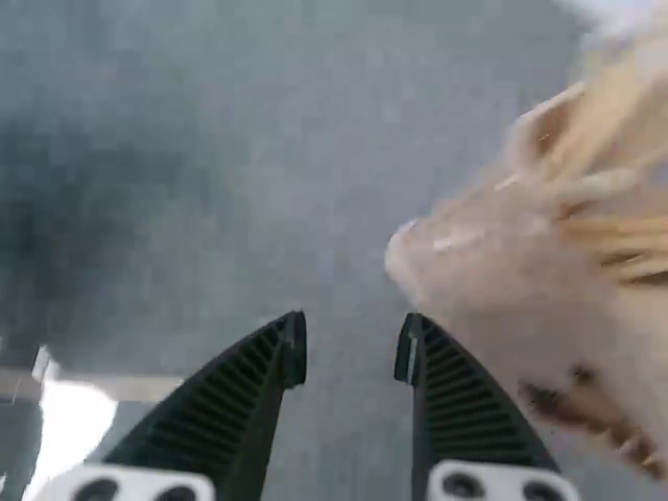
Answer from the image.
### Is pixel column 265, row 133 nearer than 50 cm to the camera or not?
yes

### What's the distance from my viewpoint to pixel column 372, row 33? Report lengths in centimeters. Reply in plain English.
Along the camera's viewing axis, pixel column 372, row 33 is 32.8 cm out.

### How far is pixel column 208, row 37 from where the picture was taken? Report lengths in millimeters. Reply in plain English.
The z-distance from the camera to pixel column 208, row 37 is 304 mm.

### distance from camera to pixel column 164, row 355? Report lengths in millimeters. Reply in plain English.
The distance from the camera to pixel column 164, row 355 is 258 mm.

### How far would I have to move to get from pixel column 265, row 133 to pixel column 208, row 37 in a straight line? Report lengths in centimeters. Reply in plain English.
Pixel column 208, row 37 lies at a distance from pixel column 265, row 133 of about 7.5 cm.

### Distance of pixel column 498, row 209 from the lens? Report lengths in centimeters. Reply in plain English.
Measured from the camera, pixel column 498, row 209 is 16.8 cm away.

